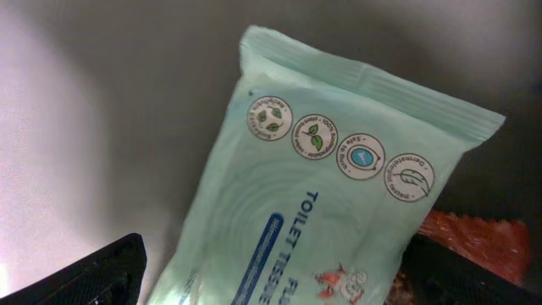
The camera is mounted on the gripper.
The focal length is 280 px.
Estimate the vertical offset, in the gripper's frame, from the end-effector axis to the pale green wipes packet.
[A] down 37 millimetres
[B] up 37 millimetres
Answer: B
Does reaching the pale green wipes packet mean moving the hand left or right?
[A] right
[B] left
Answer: A
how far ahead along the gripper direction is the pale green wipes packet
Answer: 9 millimetres
